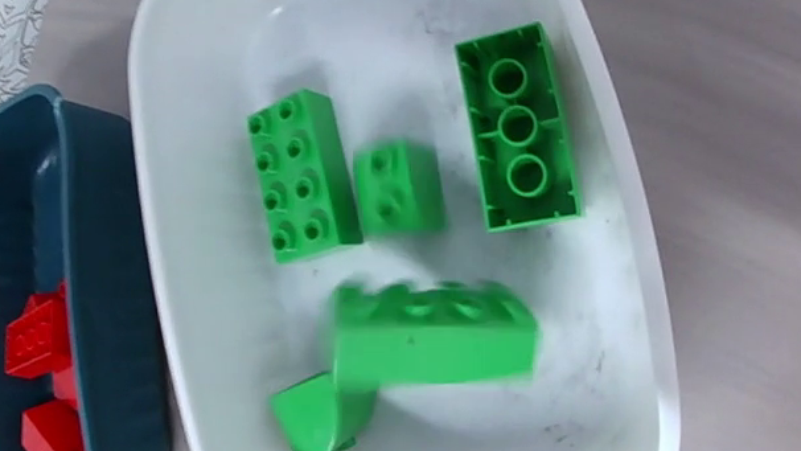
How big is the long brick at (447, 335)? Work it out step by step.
Real size: about 6.2 cm
Edge pixels: (335, 338), (540, 333)
Size in pixels = sqrt((540 - 335)^2 + (338 - 333)^2) = 205 px
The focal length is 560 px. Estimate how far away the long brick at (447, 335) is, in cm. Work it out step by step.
Distance from the camera = focal length * real size / size in pixels = 560 * 6.2 / 205 = 16.9 cm
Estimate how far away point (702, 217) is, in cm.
15.3
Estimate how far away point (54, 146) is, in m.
0.335
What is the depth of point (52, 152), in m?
0.339
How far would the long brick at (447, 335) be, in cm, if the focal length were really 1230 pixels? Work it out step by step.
Distance from the camera = focal length * real size / size in pixels = 1230 * 6.2 / 205 = 37.2 cm
